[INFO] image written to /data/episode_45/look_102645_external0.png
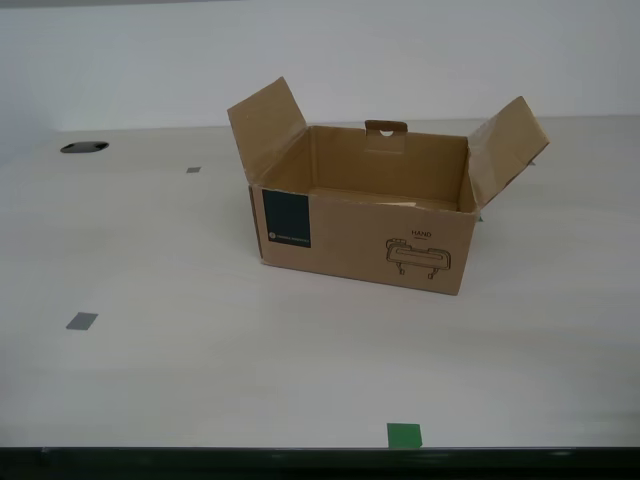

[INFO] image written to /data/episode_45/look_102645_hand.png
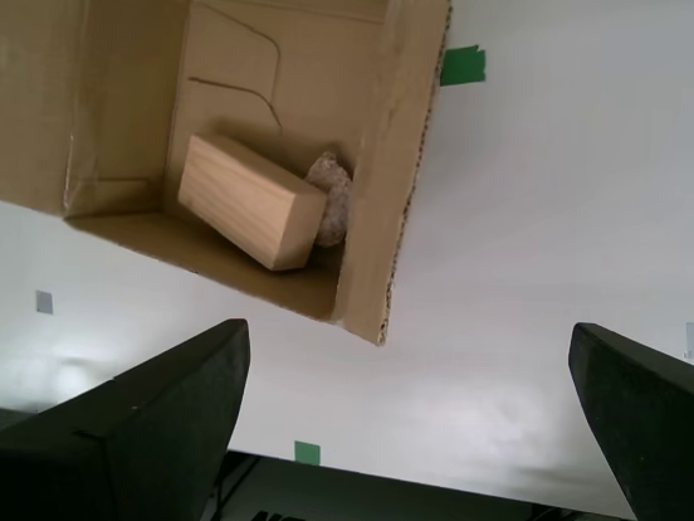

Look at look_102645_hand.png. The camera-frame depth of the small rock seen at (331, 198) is 0.367 m.
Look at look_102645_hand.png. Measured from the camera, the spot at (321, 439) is 0.437 m away.
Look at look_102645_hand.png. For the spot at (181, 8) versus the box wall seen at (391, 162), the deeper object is the spot at (181, 8).
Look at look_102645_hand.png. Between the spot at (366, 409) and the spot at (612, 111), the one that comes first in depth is the spot at (612, 111).
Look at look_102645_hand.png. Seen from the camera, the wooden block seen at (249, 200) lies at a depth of 0.356 m.
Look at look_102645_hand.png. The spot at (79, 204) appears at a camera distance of 0.380 m.
